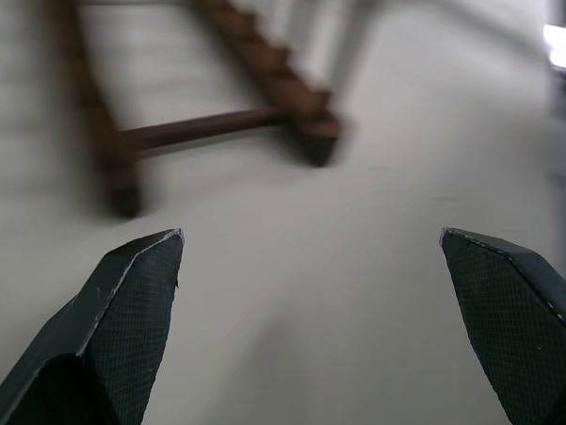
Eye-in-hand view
Question: Straight-line distance, pixel column 552, row 407 to pixel column 233, row 37? In m, please. Format: JSON
Answer: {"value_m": 0.233}

Question: Which lies at the greater depth: pixel column 525, row 409 or pixel column 233, row 37? Format: JSON
Answer: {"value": "pixel column 233, row 37"}

Question: Kindly provide the distance between pixel column 149, row 358 and pixel column 525, row 409. In m, please. Format: JSON
Answer: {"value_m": 0.073}

Question: closer one? pixel column 245, row 134 / pixel column 149, row 358
Format: JSON
Answer: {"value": "pixel column 149, row 358"}

